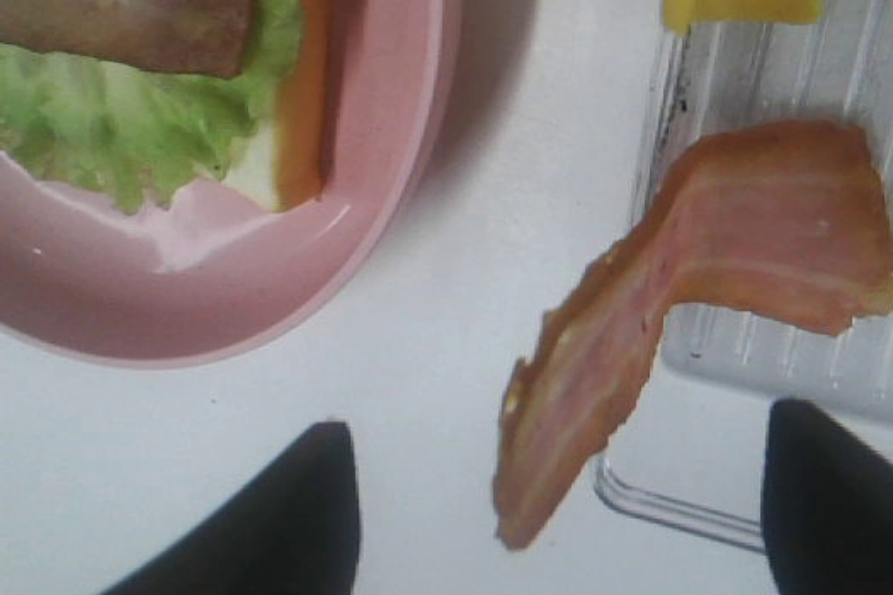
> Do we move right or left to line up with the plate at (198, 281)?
Left
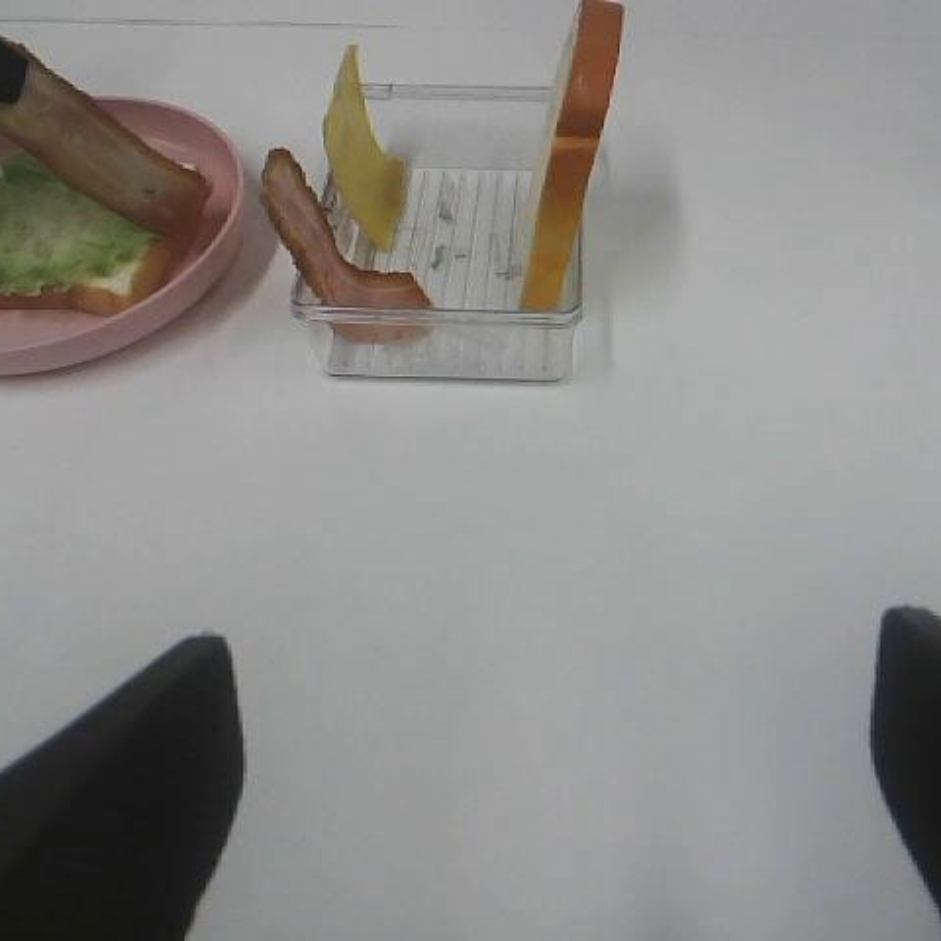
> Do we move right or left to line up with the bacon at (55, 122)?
Left
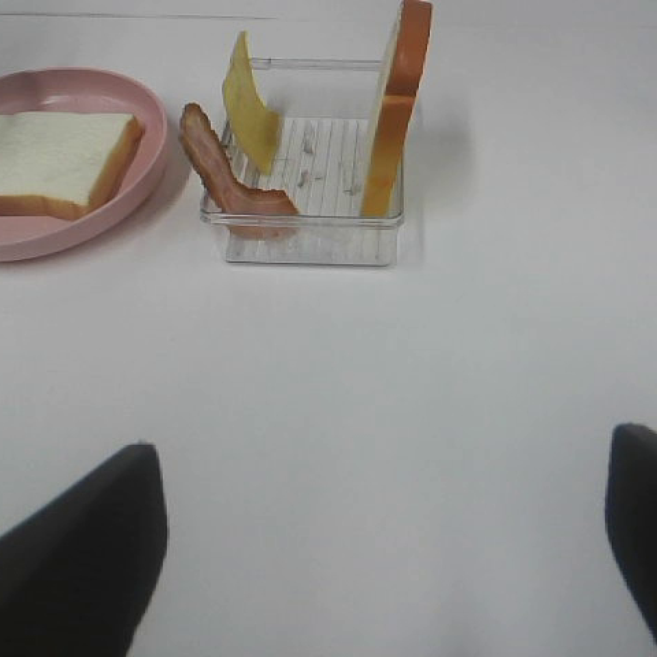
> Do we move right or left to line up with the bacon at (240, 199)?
Left
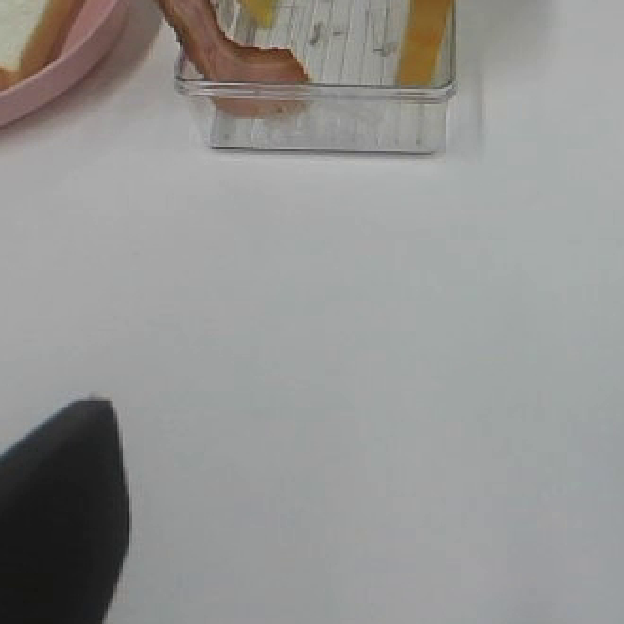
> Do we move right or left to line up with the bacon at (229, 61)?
Left
